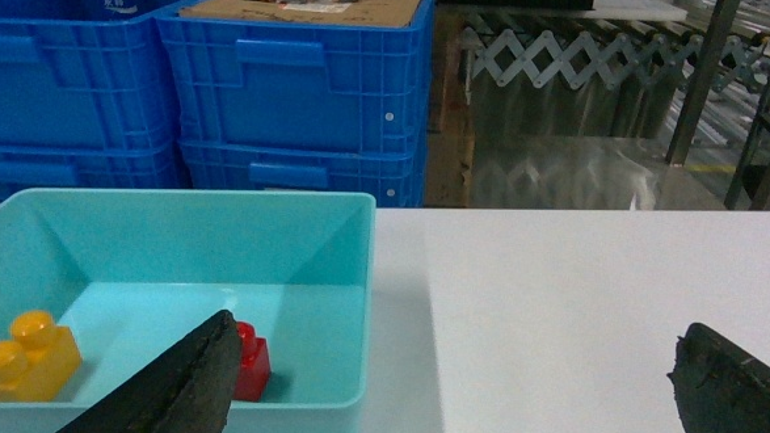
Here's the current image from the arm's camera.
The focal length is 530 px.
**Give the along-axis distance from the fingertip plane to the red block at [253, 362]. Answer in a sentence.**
Counting only the direction the gripper points, the red block at [253, 362] is ahead of the jaw tips by 199 mm.

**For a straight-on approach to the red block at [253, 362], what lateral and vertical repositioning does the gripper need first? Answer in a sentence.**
Before approaching the red block at [253, 362], the arm must first move 119 mm left and 207 mm down.

